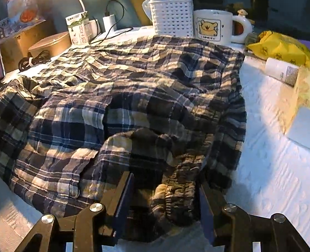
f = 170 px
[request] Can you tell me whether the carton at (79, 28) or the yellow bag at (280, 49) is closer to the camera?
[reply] Should be the yellow bag.
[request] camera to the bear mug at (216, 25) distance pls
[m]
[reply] It's 0.315 m away.
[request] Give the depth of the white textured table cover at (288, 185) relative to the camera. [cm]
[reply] About 11.3 cm from the camera.
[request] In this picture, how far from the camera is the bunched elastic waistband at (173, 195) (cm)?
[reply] It's roughly 10.0 cm from the lens.
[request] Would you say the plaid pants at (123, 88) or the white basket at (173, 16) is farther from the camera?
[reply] That would be the white basket.
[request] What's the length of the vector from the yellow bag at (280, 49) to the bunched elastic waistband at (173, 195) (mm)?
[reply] My estimate is 292 mm.
